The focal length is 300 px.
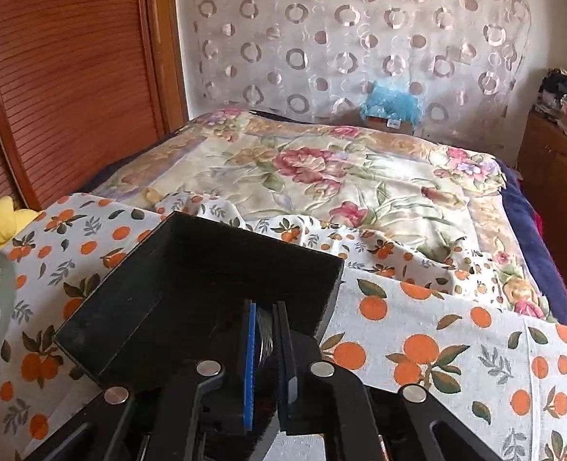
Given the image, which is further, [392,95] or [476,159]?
[392,95]

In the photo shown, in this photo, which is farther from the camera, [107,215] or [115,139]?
[115,139]

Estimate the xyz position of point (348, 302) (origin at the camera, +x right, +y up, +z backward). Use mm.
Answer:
(49, -54, -214)

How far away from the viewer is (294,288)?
186 mm

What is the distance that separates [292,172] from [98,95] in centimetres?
76.3

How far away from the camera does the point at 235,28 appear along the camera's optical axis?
5.454 ft

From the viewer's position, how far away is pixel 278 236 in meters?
0.66

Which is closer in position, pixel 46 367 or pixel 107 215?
pixel 46 367

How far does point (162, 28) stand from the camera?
5.165 ft

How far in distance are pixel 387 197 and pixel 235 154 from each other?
0.58m

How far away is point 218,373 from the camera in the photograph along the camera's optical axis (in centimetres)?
7.4

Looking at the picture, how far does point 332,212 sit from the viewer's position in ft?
2.55

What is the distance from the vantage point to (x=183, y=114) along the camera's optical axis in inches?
83.39

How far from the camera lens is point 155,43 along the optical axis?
1.00 m

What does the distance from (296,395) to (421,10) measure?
1997mm

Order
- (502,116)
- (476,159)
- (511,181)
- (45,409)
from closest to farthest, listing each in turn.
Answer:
(45,409), (511,181), (476,159), (502,116)

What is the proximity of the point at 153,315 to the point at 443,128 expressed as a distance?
1985 millimetres

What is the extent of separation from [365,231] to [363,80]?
1.42 metres

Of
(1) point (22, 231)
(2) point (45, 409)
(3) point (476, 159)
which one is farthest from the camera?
(3) point (476, 159)

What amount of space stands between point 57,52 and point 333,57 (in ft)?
5.10

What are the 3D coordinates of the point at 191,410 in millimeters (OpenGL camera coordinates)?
(-21, -43, -59)

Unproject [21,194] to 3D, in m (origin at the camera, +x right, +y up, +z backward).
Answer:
(-0.784, 0.117, -0.626)

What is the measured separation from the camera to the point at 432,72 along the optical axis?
148.9cm
